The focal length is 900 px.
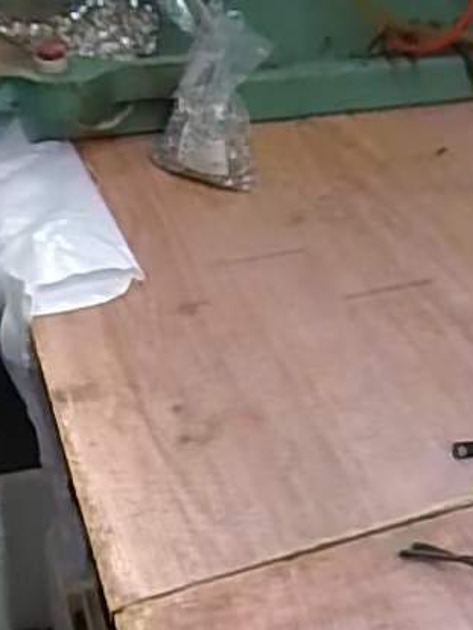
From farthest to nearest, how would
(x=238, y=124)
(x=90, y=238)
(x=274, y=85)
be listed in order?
(x=274, y=85) → (x=238, y=124) → (x=90, y=238)

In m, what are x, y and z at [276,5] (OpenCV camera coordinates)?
(0.030, -0.235, 0.684)

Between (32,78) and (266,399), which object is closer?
(266,399)

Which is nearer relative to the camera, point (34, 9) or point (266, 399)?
point (266, 399)

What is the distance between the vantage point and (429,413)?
1.627 feet

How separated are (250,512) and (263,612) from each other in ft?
0.18

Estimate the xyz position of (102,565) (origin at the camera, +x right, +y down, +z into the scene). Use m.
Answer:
(-0.062, 0.116, 0.415)

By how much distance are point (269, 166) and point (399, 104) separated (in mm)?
168

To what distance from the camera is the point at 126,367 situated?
504mm

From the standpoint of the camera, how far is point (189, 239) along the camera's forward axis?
0.61m

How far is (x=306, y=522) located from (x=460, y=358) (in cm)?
15.7

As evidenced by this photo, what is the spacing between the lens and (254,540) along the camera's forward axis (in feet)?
1.41

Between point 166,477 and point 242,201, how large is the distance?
24.8 cm

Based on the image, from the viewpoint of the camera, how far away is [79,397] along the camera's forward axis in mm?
484

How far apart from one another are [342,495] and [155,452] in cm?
9.8

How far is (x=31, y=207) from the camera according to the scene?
0.61 meters

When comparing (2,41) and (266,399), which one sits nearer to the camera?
(266,399)

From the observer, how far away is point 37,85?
60.3 centimetres

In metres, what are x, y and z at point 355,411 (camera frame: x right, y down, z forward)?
(0.065, 0.053, 0.493)

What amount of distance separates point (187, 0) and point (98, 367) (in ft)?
1.15

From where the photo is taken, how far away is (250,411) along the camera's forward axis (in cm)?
48.9

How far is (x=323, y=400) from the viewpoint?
0.50 metres

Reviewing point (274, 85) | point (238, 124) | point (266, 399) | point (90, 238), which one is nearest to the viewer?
point (266, 399)
